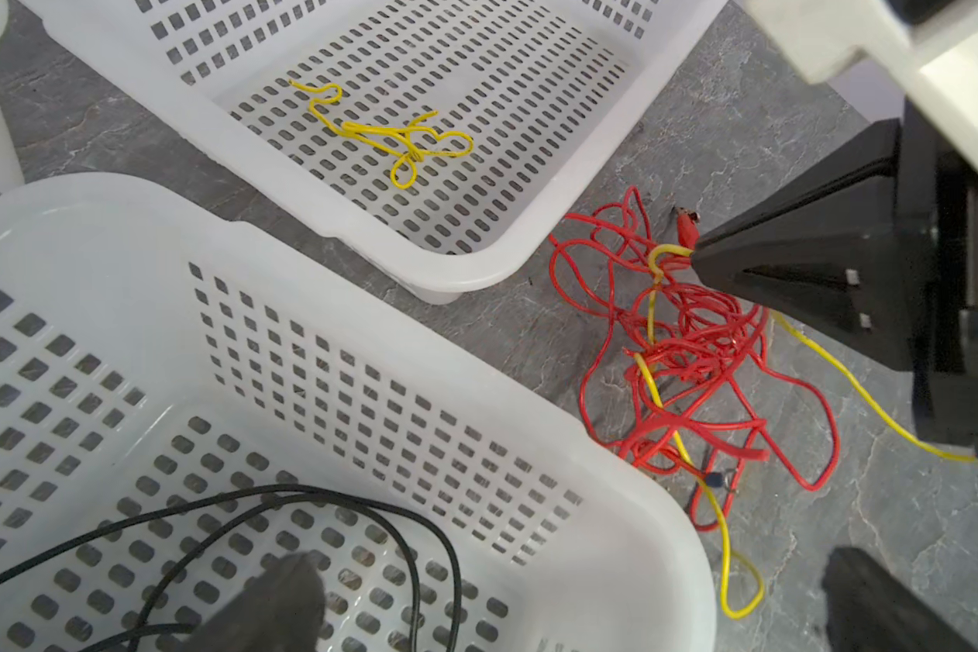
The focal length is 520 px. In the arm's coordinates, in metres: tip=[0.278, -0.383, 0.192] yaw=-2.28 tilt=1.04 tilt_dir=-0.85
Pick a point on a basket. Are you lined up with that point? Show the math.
Basket: pixel (111, 360)
Going straight down, the gripper lands at: (470, 616)
Error right in the picture ~ -0.155 m
Error up in the picture ~ 0.081 m
Picture right, in the arm's axes = (cos(yaw), sin(yaw)) = (cos(-2.28), sin(-2.28)) = (-0.651, -0.759)
Picture up, in the arm's axes = (-sin(yaw), cos(yaw)) = (0.759, -0.651)
Move = error right * picture right + error up * picture up = -0.155 * (-0.651, -0.759) + 0.081 * (0.759, -0.651) = (0.162, 0.065) m
Goal = tip + move = (0.278, -0.383) + (0.162, 0.065) = (0.440, -0.318) m
Distance to move = sqrt(0.162**2 + 0.065**2) = 0.175 m
Lined up (within 0.02 m)? 0.175 >= 0.02, so no
